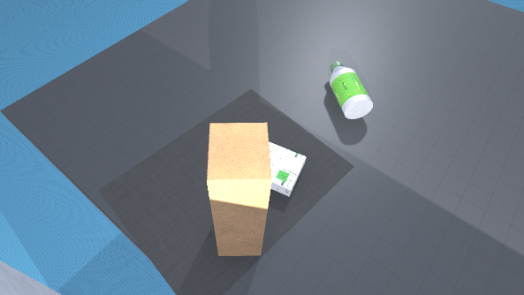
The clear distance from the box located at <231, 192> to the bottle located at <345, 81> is 0.280 meters.
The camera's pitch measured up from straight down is 36 deg.
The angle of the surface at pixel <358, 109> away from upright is 0 deg.
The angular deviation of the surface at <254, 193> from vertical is 0 deg.
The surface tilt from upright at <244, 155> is 90 deg.
